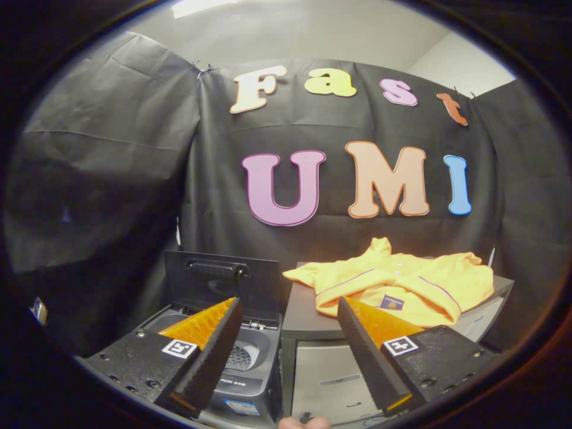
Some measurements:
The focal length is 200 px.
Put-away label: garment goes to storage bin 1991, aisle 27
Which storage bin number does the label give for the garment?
Bin 1991
At what distance from the camera does pixel (x=147, y=306) appear? Measure in centimetres. Roughly is fine.
I'd estimate 47 cm.
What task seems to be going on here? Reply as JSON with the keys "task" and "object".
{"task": "handling laundry", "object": "yellow shirt"}
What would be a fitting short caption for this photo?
Gripper facing a yellow garment and colourful letters
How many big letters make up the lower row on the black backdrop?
There are three letters in the lower row.
